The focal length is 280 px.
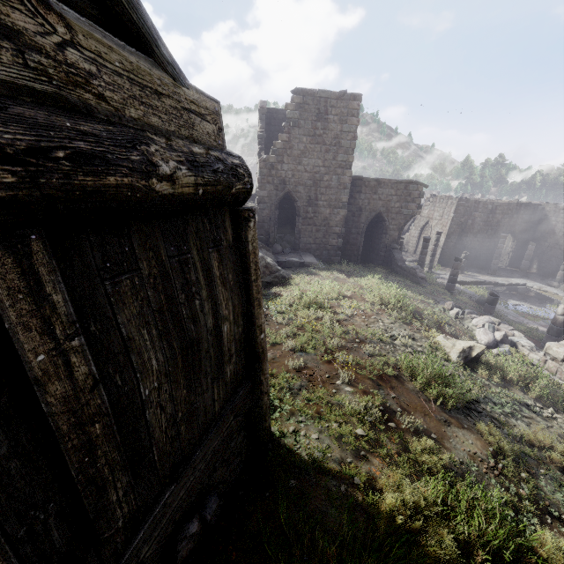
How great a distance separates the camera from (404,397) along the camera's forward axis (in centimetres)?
602

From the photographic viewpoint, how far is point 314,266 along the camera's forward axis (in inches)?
690

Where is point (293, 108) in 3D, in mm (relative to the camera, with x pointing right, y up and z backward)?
(702, 10218, -16641)

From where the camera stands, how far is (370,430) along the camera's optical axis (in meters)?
4.90

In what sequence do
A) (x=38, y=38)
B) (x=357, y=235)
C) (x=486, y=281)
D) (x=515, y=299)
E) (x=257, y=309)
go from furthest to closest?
(x=486, y=281)
(x=515, y=299)
(x=357, y=235)
(x=257, y=309)
(x=38, y=38)

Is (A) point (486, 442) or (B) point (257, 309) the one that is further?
(A) point (486, 442)

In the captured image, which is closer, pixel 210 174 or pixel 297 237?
pixel 210 174

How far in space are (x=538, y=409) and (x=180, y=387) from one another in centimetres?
982

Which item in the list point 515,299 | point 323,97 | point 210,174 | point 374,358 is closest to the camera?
point 210,174

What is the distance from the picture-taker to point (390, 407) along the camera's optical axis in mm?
5621

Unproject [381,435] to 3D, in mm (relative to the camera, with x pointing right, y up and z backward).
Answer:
(1689, -2620, -4805)

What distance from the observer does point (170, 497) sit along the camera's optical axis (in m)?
2.13

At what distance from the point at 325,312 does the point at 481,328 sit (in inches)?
301

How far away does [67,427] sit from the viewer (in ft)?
4.10

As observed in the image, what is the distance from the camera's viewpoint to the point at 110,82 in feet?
4.57

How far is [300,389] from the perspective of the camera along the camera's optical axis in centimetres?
555

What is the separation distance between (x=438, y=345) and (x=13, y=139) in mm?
10932

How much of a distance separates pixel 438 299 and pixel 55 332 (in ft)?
59.4

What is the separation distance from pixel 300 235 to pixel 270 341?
1284 centimetres

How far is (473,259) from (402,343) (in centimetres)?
2773

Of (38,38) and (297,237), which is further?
(297,237)

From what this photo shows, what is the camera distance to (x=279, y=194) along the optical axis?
18266mm

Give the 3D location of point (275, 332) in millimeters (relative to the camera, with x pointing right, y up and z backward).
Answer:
(-193, -1481, -8242)
